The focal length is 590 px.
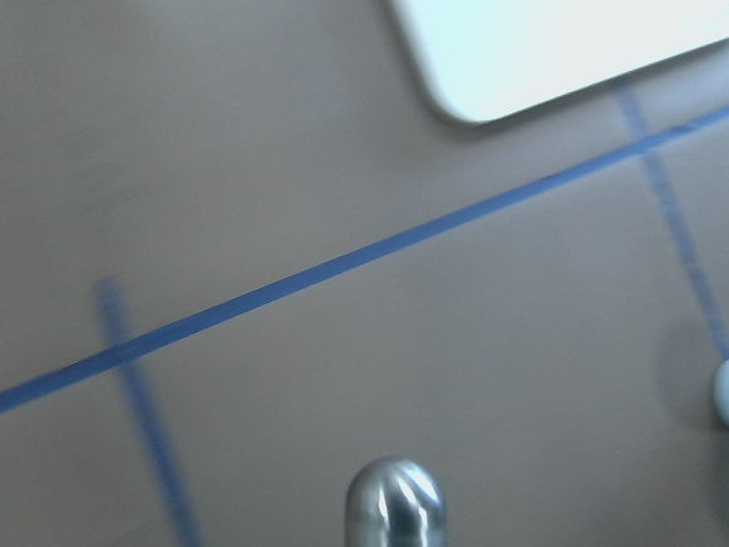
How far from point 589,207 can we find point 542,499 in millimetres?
203

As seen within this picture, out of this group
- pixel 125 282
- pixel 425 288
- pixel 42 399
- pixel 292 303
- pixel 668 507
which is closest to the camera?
pixel 42 399

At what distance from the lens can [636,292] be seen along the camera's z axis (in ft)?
1.403

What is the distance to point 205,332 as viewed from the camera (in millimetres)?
312

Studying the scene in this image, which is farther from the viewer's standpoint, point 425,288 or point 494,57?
point 494,57

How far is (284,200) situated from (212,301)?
7.2 cm

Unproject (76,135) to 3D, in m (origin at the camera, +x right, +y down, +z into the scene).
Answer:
(-0.151, -0.072, 0.305)

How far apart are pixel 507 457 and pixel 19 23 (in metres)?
0.370

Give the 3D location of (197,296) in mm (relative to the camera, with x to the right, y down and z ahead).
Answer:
(-90, 12, 314)

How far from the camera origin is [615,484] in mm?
394

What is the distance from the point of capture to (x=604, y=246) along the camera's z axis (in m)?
0.424

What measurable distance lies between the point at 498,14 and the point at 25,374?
0.374 meters

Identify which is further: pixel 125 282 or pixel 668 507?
pixel 668 507

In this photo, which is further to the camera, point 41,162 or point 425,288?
point 425,288

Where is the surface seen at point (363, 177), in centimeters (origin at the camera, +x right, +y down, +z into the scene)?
(-0.1, -5.9, 36.2)

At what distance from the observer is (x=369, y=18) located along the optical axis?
1.254ft

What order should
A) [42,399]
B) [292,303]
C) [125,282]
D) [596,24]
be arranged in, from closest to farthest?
1. [42,399]
2. [125,282]
3. [292,303]
4. [596,24]

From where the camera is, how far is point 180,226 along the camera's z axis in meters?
0.317

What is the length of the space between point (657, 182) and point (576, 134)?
3.14 inches

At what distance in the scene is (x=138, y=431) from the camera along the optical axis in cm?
29.2

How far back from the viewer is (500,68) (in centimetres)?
41.1

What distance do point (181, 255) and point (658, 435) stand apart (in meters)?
0.343

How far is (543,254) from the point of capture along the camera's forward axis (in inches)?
15.86
